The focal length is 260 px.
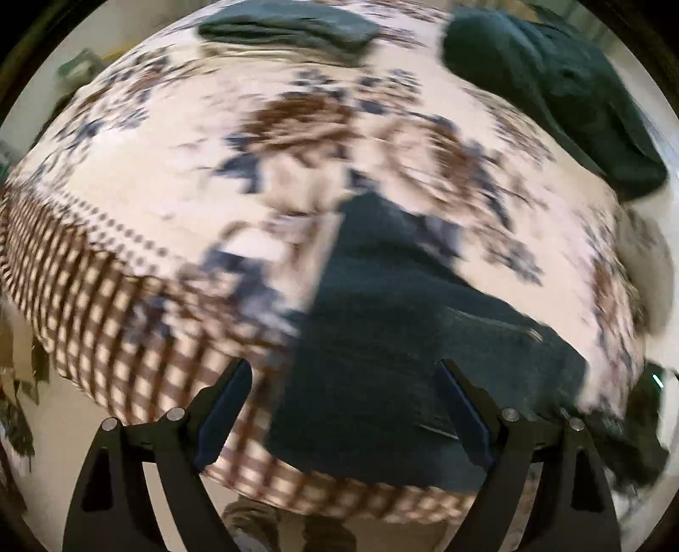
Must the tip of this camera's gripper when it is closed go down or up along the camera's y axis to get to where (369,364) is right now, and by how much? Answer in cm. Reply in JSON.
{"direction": "down", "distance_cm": 3.1}

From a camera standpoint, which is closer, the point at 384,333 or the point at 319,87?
the point at 384,333

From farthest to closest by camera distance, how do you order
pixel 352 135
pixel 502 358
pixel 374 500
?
pixel 352 135, pixel 502 358, pixel 374 500

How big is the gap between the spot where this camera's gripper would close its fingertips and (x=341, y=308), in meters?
0.101

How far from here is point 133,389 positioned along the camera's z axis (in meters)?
0.173

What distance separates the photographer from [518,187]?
32.9 centimetres

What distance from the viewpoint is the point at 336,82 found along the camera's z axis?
1.069 ft

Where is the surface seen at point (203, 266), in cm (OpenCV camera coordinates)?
(-13.0, -2.0, 22.3)

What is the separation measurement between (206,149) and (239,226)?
12.3cm

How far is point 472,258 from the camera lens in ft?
0.896

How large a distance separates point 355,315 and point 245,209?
0.507 feet

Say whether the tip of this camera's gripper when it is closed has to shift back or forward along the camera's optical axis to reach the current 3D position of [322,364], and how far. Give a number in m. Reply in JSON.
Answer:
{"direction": "forward", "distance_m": 0.083}

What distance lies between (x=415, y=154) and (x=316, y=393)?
0.312 m

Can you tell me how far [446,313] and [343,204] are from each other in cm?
15.4

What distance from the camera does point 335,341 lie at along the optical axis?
22.1cm

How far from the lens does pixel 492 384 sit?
0.221 metres

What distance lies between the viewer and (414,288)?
0.800 ft

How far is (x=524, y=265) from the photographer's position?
285mm

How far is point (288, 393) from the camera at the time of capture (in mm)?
202

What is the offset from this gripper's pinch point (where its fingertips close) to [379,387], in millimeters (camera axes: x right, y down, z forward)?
(34, 52, 80)

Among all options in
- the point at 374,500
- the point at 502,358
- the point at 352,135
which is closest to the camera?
the point at 374,500

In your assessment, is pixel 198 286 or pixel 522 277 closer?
pixel 198 286

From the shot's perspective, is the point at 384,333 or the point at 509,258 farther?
the point at 509,258

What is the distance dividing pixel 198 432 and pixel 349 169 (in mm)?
290

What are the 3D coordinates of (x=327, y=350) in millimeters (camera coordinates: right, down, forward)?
(-11, 54, 218)

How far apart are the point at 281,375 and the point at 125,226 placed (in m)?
0.242

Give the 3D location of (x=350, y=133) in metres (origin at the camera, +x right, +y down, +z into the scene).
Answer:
(0.014, -0.204, 0.300)
